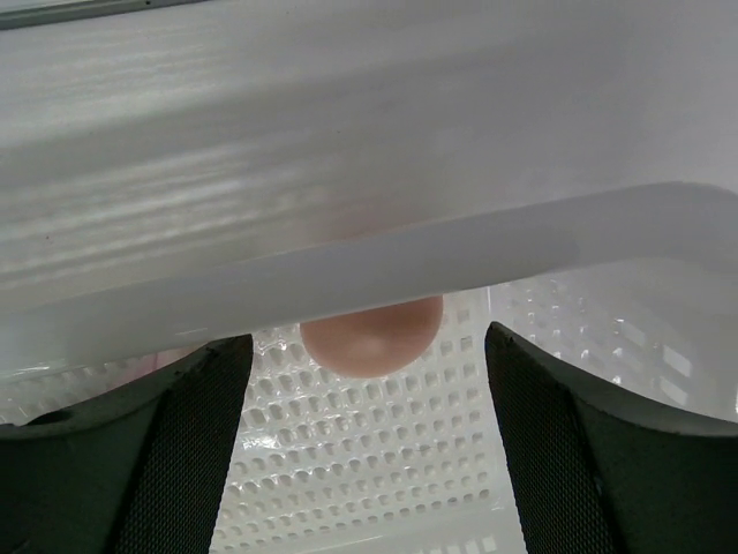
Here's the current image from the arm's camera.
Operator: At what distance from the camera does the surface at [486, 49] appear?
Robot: 163 millimetres
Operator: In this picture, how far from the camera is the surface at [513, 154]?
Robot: 179 millimetres
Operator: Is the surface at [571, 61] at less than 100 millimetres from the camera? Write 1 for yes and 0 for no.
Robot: 0
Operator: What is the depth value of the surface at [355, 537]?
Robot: 262 millimetres
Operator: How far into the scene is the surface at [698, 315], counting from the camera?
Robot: 201 millimetres
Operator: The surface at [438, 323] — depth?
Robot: 174 millimetres
